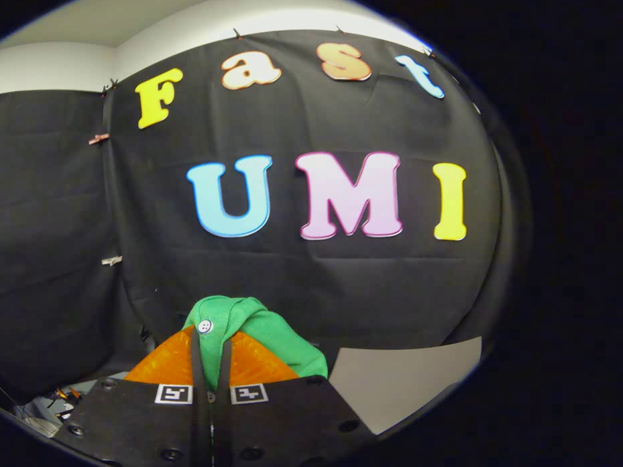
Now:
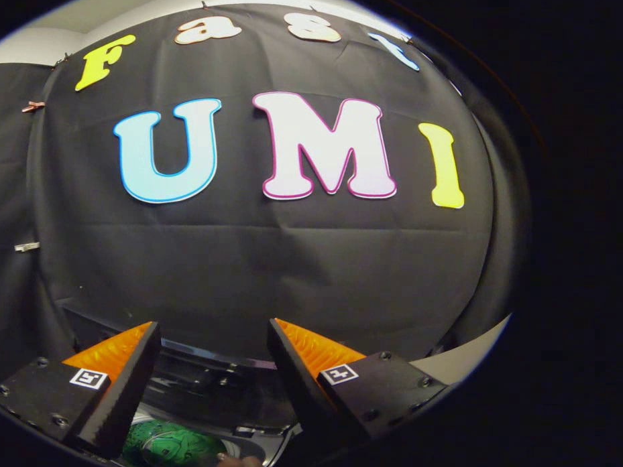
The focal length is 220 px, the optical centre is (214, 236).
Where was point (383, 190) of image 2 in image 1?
[391, 230]
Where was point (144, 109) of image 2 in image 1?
[210, 160]
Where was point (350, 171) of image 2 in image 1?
[365, 217]
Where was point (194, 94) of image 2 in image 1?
[249, 149]
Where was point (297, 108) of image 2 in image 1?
[329, 168]
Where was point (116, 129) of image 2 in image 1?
[188, 175]
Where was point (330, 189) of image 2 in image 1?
[349, 232]
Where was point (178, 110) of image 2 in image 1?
[238, 165]
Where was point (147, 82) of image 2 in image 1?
[208, 132]
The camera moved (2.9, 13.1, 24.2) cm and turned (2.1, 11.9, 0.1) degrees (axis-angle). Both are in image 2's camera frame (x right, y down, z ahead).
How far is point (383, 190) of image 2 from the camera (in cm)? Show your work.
Match in image 1: (391, 230)
Lens distortion: too large to triangulate
Estimated depth ≈ 40.7 cm
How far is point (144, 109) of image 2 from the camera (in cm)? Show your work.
Match in image 1: (210, 160)
Lens distortion: too large to triangulate
Estimated depth ≈ 52.1 cm
